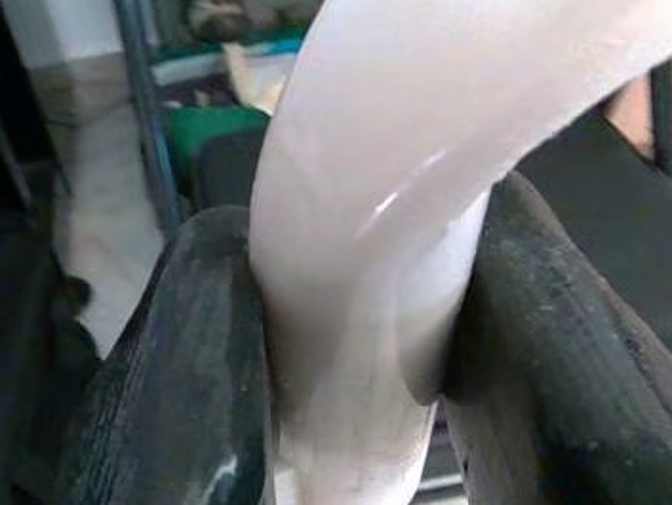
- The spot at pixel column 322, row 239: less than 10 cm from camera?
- Yes.
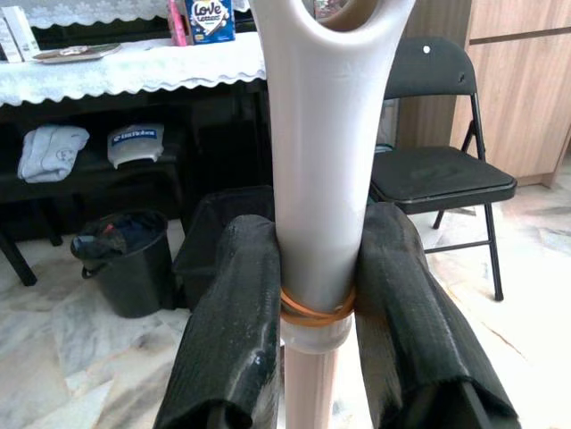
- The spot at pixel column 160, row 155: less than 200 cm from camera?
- Yes.
